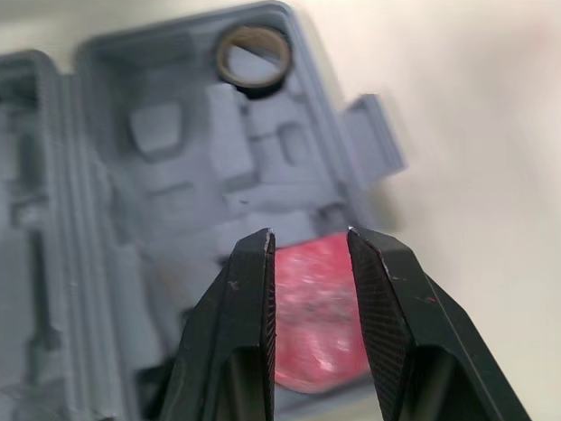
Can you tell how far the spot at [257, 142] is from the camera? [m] 0.185 m
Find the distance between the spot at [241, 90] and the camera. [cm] 19.0 cm
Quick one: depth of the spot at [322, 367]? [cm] 13.6 cm
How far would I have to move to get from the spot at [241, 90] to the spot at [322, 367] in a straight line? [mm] 140 mm
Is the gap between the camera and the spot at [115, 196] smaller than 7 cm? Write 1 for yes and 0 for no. 0
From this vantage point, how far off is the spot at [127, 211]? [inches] 6.9 in
